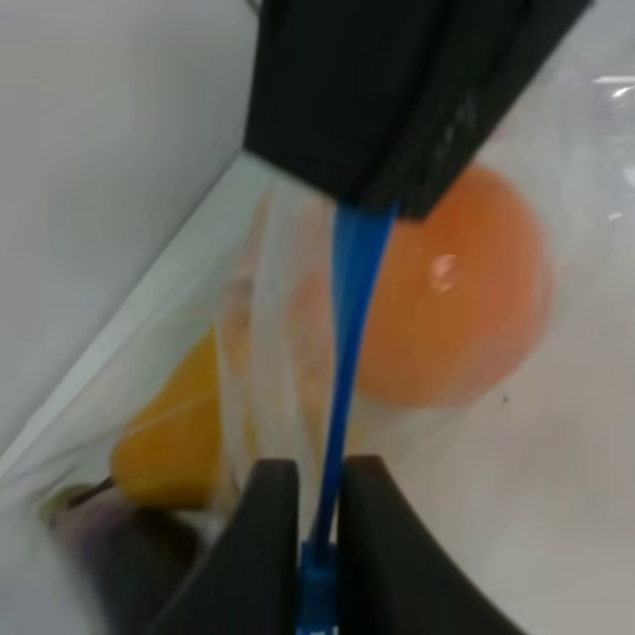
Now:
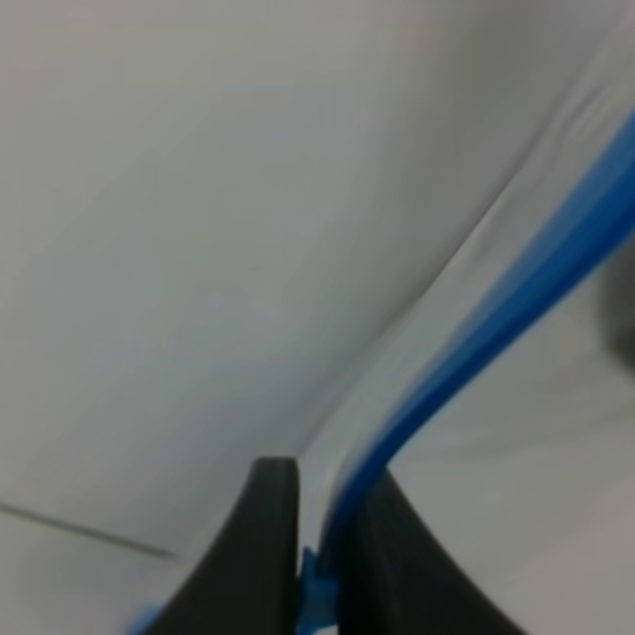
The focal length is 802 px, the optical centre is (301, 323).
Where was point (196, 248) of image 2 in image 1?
out of view
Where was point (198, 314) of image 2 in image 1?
out of view
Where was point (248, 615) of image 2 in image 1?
on the gripper
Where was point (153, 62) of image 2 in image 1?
out of view
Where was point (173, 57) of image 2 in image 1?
out of view
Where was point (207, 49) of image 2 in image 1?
out of view
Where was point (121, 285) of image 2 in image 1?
out of view
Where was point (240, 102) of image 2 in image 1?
out of view
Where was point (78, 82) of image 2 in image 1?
out of view
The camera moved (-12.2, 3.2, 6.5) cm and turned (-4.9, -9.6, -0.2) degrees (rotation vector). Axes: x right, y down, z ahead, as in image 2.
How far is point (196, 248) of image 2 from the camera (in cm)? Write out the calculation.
In image 1: out of view, so can't triangulate
Depth by eye ≈ 34.9 cm
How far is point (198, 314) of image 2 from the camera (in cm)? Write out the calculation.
In image 1: out of view, so can't triangulate
Depth by eye ≈ 36.3 cm
